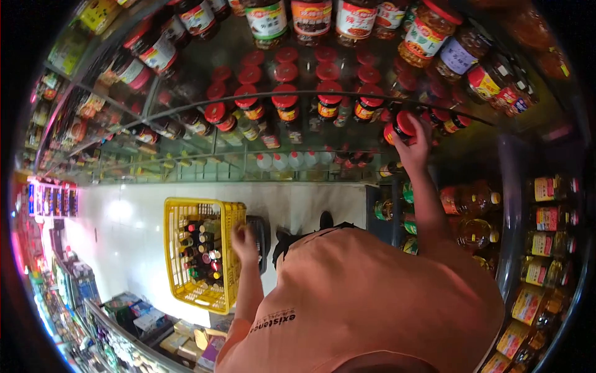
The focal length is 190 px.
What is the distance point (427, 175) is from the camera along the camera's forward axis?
0.396 metres

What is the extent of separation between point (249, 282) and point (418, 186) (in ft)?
1.665

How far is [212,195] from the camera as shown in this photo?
157.5 cm

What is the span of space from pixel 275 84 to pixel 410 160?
0.402m

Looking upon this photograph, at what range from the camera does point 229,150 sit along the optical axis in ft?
2.929

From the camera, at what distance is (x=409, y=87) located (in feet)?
1.530

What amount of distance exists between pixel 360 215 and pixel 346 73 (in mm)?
1265

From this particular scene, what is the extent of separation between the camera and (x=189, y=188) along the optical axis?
61.87 inches

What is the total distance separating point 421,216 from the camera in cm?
39.2

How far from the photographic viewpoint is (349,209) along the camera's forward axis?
5.014 ft

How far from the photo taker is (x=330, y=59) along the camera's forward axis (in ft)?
1.385

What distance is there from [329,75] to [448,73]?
0.302 meters

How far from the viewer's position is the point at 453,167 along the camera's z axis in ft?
1.739

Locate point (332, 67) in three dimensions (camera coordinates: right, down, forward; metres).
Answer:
(0.072, -0.322, 0.427)

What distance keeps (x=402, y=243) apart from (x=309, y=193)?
2.747 ft

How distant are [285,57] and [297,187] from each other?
3.772 ft

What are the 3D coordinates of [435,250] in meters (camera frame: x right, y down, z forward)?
(0.254, 0.117, 0.295)

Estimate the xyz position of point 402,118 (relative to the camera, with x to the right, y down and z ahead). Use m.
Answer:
(0.226, -0.164, 0.377)
